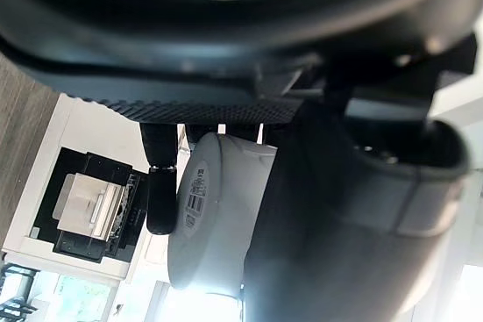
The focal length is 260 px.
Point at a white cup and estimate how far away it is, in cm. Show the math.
Location: (222, 208)
Endpoints: (195, 291), (236, 137)
Size in the image = sqrt((236 - 195)**2 + (291 - 137)**2) = 159 px
Real size ~ 6.4 cm
Depth = focal length * real size / size in the image = 260 * 6.4 / 159 = 10.5 cm
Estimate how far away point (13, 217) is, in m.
1.496
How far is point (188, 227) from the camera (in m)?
0.117
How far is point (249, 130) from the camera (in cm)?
12.5
